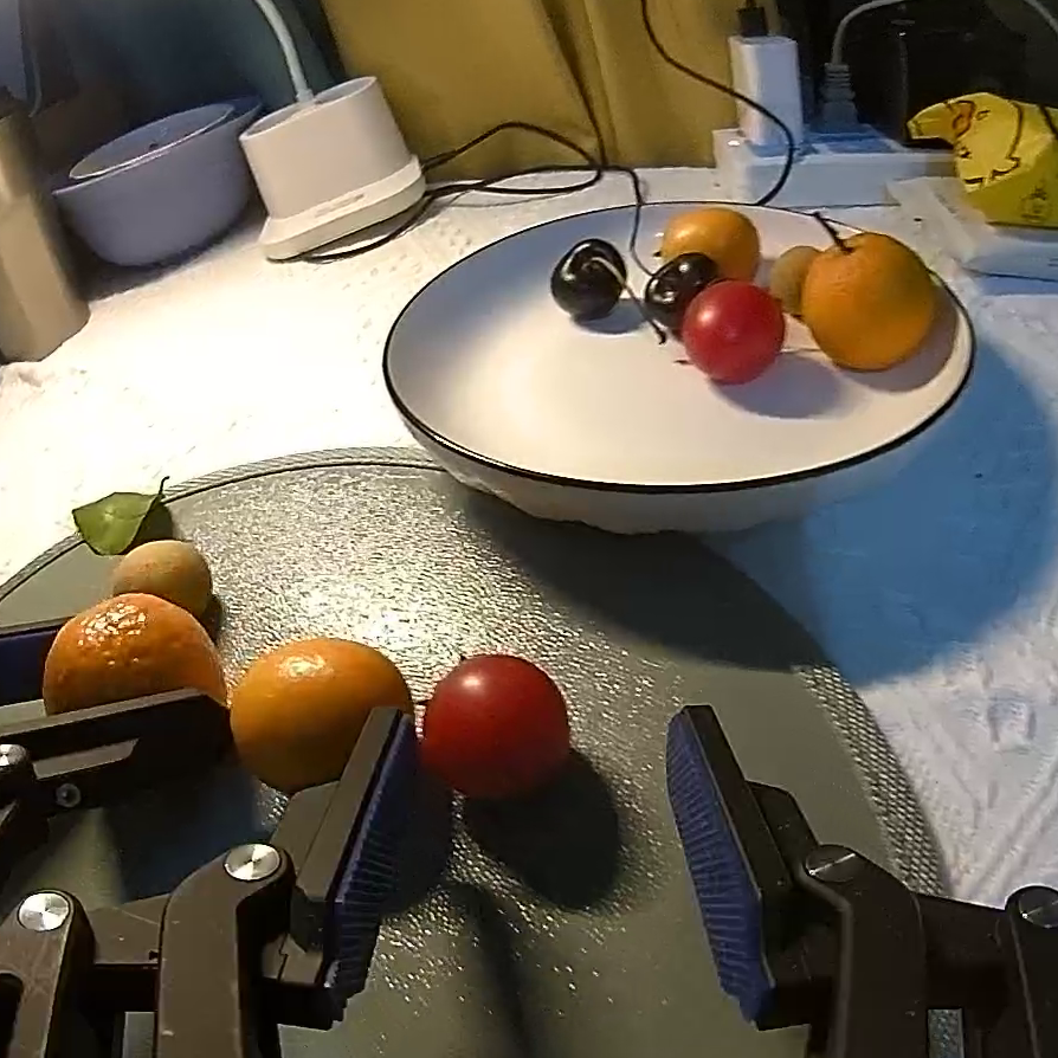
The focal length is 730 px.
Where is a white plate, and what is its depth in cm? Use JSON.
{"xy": [566, 419], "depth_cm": 21.4}
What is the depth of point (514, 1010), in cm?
10.7
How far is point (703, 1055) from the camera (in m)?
0.10
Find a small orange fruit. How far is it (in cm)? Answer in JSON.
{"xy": [133, 644], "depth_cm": 13.2}
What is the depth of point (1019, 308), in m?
0.23
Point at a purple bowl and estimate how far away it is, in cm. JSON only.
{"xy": [166, 189], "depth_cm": 36.1}
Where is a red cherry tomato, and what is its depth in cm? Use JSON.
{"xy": [494, 734], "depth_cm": 12.2}
